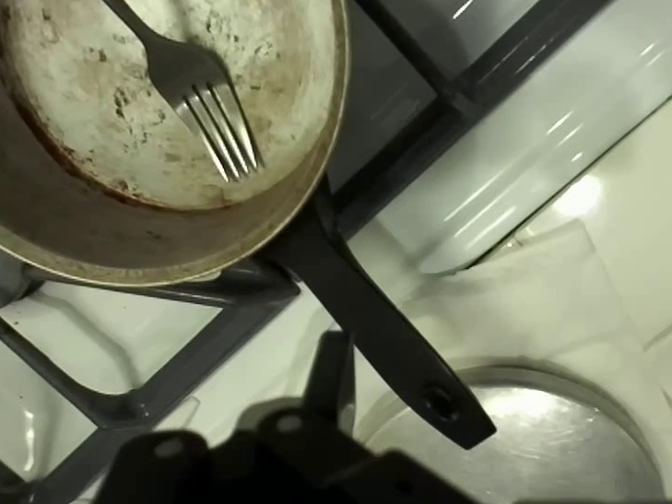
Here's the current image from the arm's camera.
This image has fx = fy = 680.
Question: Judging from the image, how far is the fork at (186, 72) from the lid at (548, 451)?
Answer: Just about 0.219 meters.

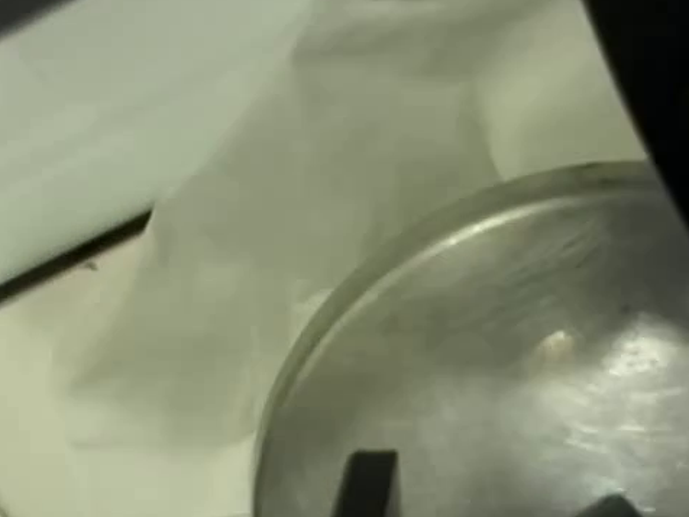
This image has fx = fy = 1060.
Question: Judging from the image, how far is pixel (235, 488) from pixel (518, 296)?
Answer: Just about 0.083 meters.

